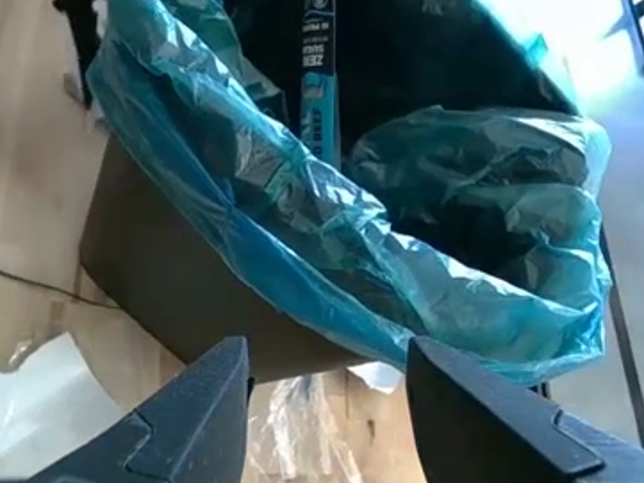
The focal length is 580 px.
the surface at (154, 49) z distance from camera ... 21 centimeters
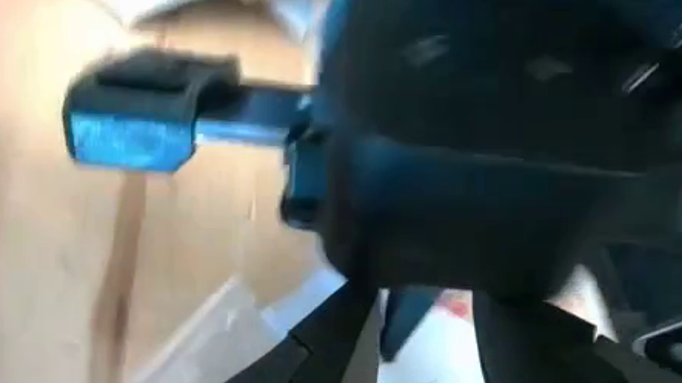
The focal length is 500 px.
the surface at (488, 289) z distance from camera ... 8 centimeters
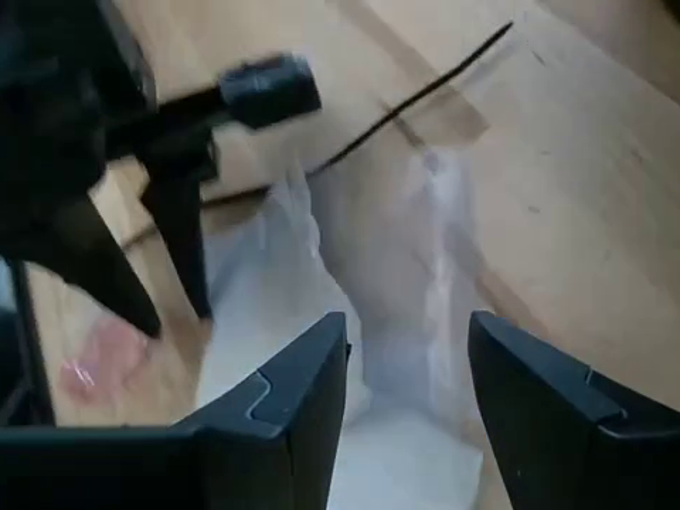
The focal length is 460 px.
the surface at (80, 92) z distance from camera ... 12 centimeters
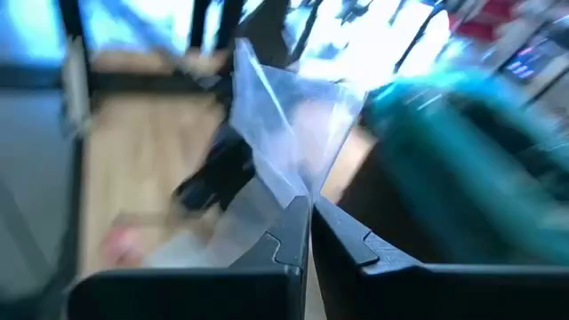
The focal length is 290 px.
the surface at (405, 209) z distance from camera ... 30 centimeters
